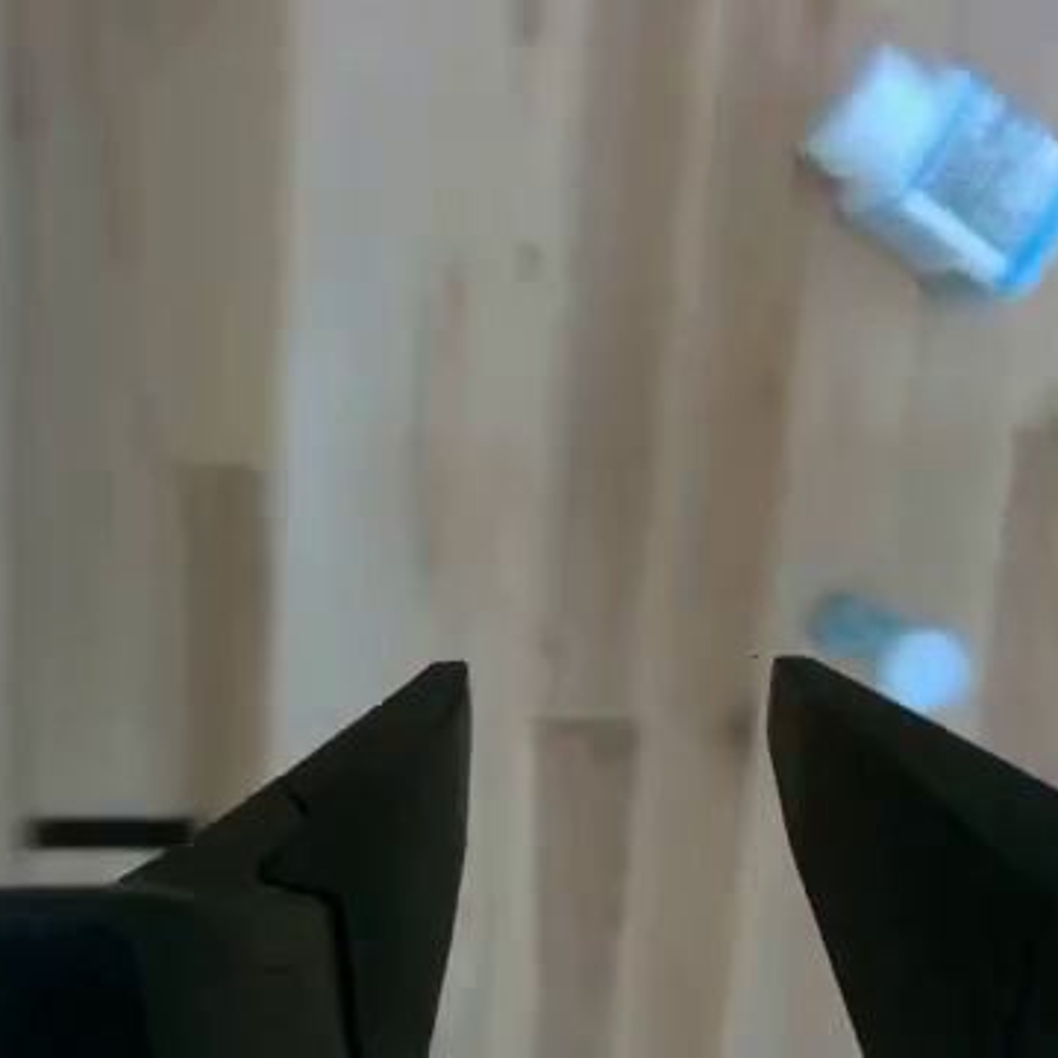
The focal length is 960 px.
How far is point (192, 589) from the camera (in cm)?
31.9
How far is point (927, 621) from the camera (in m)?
0.352
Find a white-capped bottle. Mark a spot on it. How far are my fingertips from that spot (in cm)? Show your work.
Where the fingertips would meet: pixel (620, 706), depth ≈ 11.0 cm
White-capped bottle: pixel (971, 189), depth ≈ 29.1 cm
Forward = object depth - fingertip depth = 29.1 - 11.0 = 18.1 cm
Right of the fingertips ≈ 12.5 cm
Down from the fingertips ≈ -12.7 cm
Total distance = sqrt(forward^2 + right^2 + down^2) = sqrt(18.1^2 + 12.5^2 + (-12.7)^2) = 25.4 cm
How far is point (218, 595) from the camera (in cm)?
32.1
